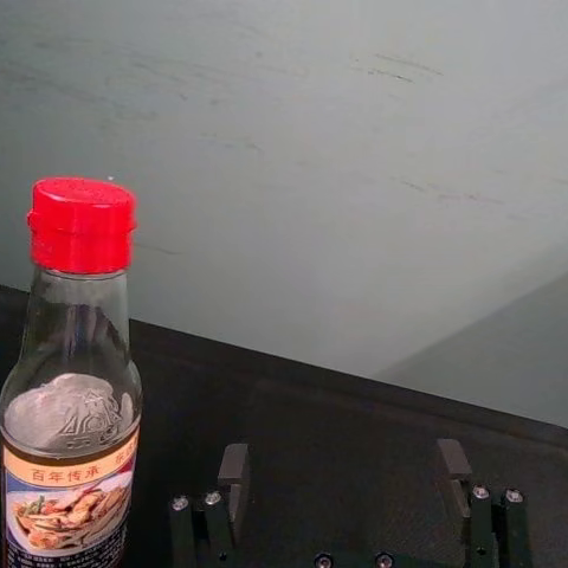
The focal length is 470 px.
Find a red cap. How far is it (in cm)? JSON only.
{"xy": [81, 219], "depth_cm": 15.3}
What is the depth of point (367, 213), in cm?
66.6
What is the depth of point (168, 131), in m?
0.645
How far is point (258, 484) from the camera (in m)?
0.284
